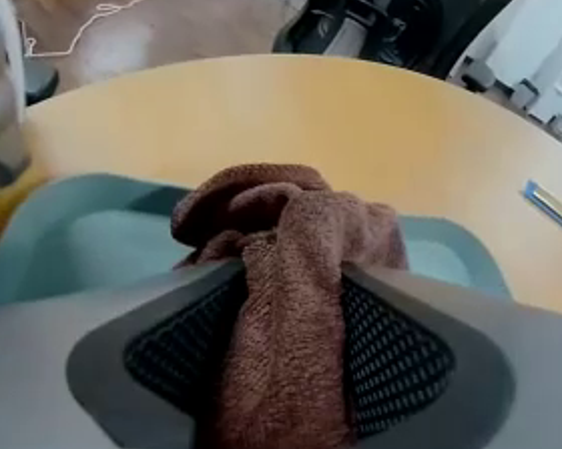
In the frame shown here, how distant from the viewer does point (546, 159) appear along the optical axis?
31.9cm

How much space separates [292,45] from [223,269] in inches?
30.50

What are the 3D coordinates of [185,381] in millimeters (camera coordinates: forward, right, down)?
(95, -29, 50)

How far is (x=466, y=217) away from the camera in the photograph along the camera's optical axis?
0.207 m

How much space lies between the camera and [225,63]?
0.220 metres

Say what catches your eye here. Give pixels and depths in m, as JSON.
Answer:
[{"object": "cloth", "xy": [284, 315], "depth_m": 0.101}, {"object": "tray floor", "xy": [71, 235], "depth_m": 0.121}]

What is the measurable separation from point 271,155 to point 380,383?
13.4 cm

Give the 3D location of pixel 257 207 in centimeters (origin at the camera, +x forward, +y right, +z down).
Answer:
(12.3, -0.9, -0.7)

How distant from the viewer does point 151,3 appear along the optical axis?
1.713 m

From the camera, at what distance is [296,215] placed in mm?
111

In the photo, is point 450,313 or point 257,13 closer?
point 450,313

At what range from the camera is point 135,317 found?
0.077 metres

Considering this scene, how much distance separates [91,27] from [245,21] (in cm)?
114.2

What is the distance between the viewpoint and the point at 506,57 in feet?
8.639

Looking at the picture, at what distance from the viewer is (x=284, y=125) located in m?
0.200

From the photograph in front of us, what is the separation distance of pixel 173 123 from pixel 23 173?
87 mm

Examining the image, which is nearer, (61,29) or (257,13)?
(61,29)

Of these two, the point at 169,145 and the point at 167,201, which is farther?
the point at 169,145
